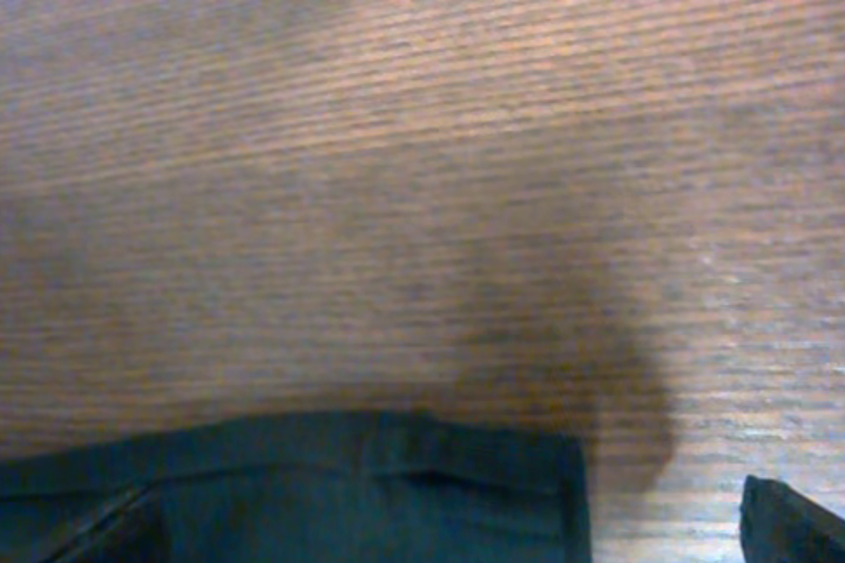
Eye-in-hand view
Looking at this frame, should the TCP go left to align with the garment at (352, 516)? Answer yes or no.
Yes.
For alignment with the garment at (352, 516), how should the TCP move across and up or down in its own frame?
19mm to the left, 27mm down.
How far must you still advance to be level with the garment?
28mm.
